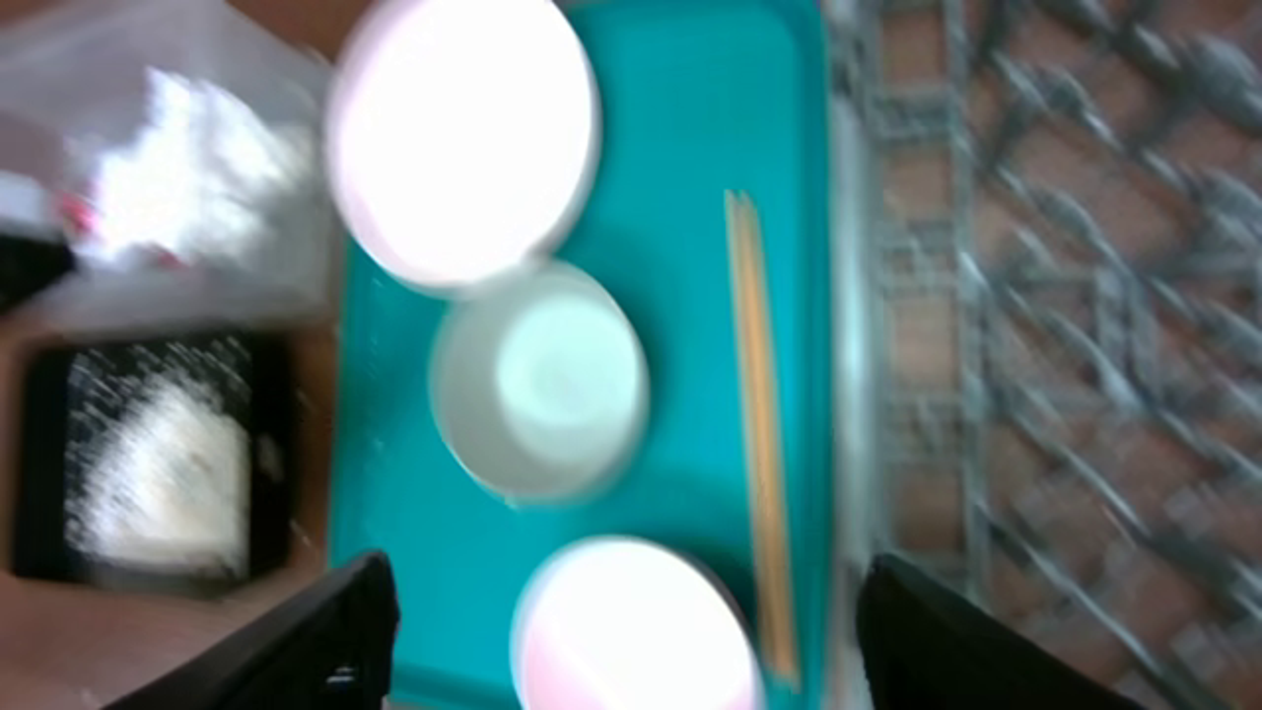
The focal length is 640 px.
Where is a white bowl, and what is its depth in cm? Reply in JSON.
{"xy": [537, 367], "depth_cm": 36.8}
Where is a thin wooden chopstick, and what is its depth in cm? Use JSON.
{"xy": [756, 346], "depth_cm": 32.5}
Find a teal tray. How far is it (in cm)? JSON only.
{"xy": [712, 71], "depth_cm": 34.5}
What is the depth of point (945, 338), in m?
0.292
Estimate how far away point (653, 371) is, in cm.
34.6
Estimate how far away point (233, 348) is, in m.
0.471
